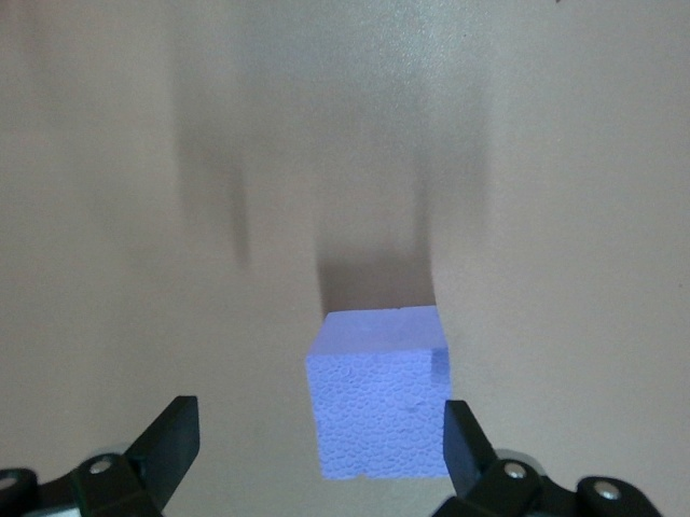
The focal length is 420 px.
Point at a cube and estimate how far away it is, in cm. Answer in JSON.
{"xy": [376, 392], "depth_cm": 17.2}
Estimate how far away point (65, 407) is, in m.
0.26
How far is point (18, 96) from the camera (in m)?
0.23
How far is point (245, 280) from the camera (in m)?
0.23
